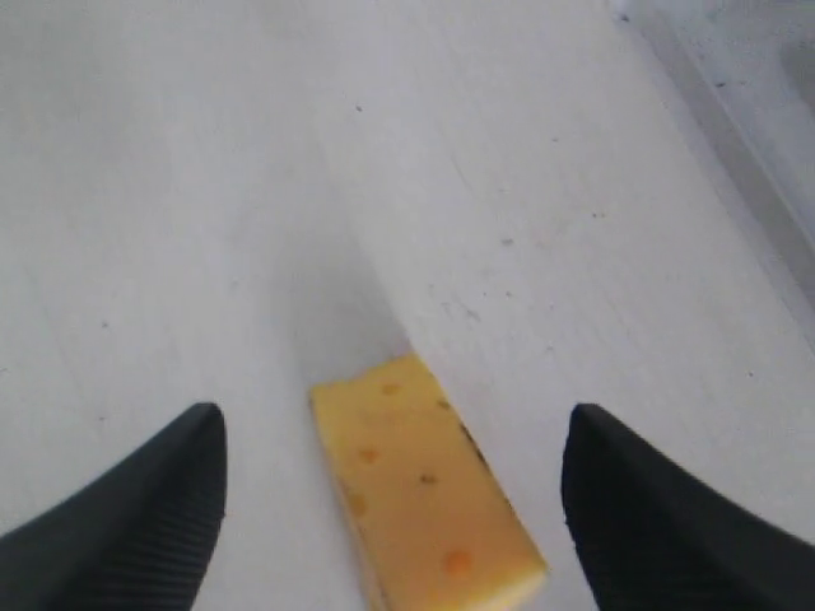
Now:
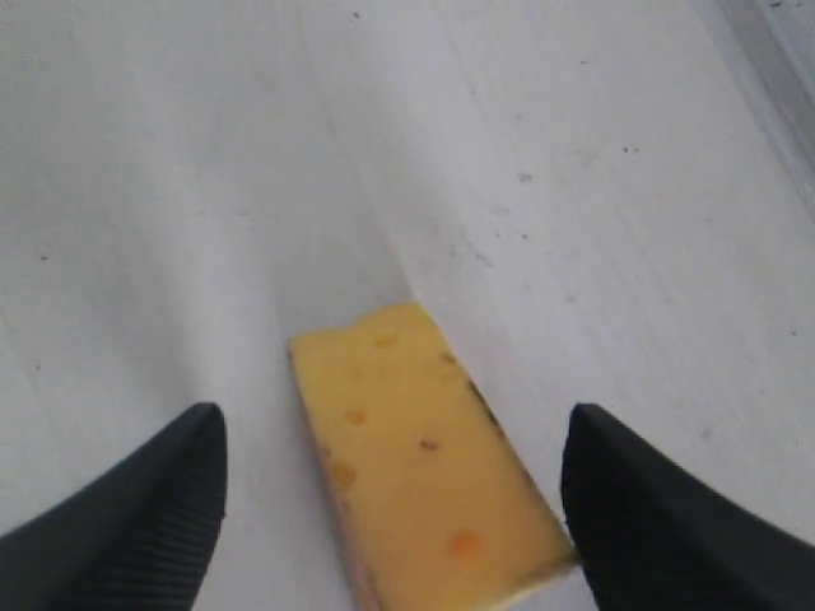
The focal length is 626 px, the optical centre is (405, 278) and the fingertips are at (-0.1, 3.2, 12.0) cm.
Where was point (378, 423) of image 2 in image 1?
[386, 460]
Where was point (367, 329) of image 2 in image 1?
[375, 379]
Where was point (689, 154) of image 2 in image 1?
[652, 217]
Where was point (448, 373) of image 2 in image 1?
[443, 417]
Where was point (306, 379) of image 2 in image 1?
[324, 424]
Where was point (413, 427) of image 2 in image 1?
[414, 463]
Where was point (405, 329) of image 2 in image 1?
[407, 379]
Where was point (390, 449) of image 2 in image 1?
[393, 480]
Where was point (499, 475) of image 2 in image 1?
[485, 503]
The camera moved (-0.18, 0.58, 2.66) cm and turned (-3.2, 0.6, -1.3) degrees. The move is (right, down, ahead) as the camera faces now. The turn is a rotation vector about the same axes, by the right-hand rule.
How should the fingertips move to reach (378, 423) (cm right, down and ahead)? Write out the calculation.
Match in image 1: (386, 460)
Lens distortion: small
With the camera's turn undone = (386, 460) rotated by (3.2, -0.6, 1.3) degrees = (376, 422)
Shift in x = 376 − 378 = -2 px, too small to triangulate
Depth ≈ 11.2 cm
Right of the camera = (x − centre x) × depth ÷ focal length = (378 − 405) × 11.2 ÷ 626 = -0.5 cm
Down from the camera = (y − centre y) × depth ÷ focal length = (423 − 278) × 11.2 ÷ 626 = 2.6 cm
Offset = (right, down, depth) − fingertips = (-0.5, 2.6, 11.2) − (-0.1, 3.2, 12.0) = (-0.4, -0.6, -0.8) cm
Would closing now pinch that exact spot? yes
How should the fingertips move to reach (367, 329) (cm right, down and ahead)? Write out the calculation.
Match in image 1: (375, 379)
Lens distortion: small
With the camera's turn undone = (375, 379) rotated by (3.2, -0.6, 1.3) degrees = (367, 343)
Shift in y = 343 − 329 = 14 px
Pixels from centre = 343 − 278 = 65 px
Depth = (focal length × move down − pixels from centre × move ahead) ÷ shift = (626 × 0.58 − 65 × 2.66) ÷ 14 = (363.08 − 172.9) ÷ 14 = 190.18 ÷ 14 = 13.6 cm
Right of the camera = (x − centre x) × depth ÷ focal length = (367 − 405) × 13.6 ÷ 626 = -0.8 cm
Down from the camera = (y − centre y) × depth ÷ focal length = (329 − 278) × 13.6 ÷ 626 = 1.1 cm
Offset = (right, down, depth) − fingertips = (-0.8, 1.1, 13.6) − (-0.1, 3.2, 12.0) = (-0.7, -2.1, 1.6) cm
Would closing now pinch that exact spot? no
